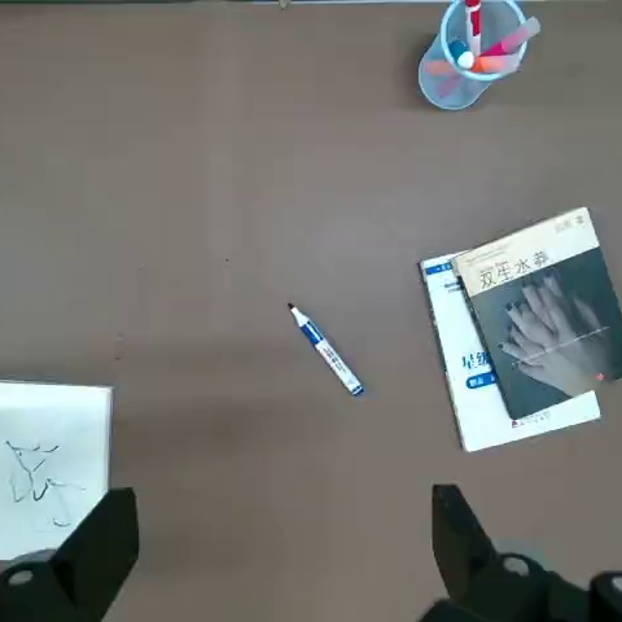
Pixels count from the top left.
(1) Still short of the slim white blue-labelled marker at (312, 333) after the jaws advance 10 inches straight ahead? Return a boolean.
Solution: True
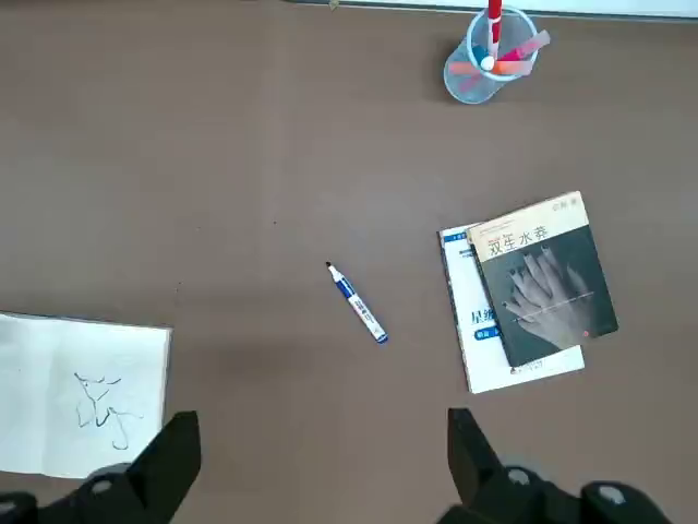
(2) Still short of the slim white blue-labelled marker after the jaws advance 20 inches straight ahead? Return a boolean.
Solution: False
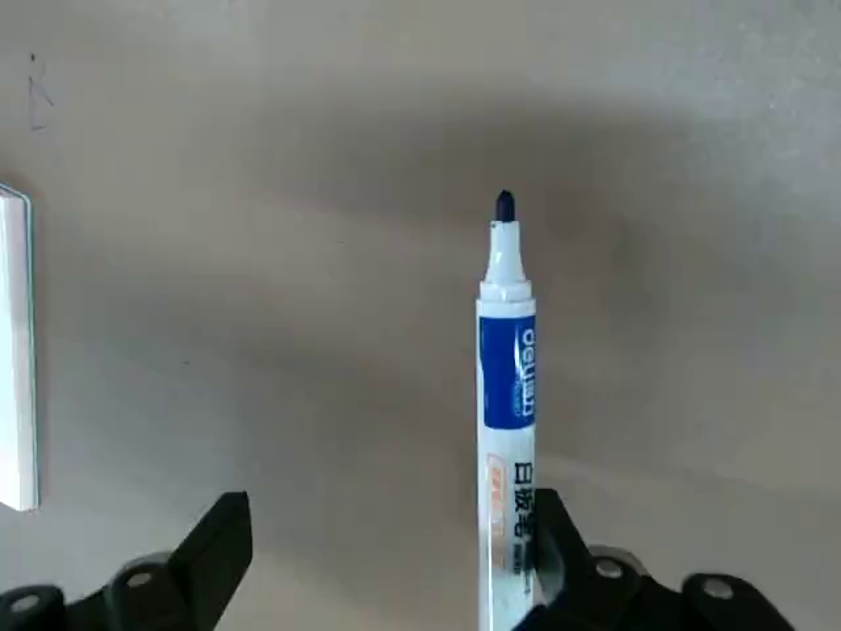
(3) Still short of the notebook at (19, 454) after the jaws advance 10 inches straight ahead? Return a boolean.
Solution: False
